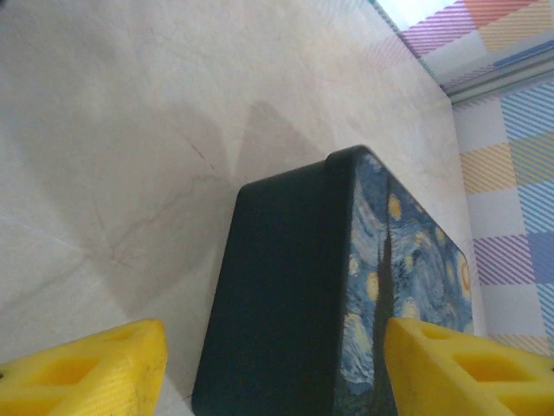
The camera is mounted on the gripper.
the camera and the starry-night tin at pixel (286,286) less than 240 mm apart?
Yes
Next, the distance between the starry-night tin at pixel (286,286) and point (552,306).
653 mm
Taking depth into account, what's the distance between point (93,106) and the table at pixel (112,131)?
12 mm
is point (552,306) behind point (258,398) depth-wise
Yes
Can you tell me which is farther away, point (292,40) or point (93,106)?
Point (292,40)
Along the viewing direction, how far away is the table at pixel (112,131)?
143 mm
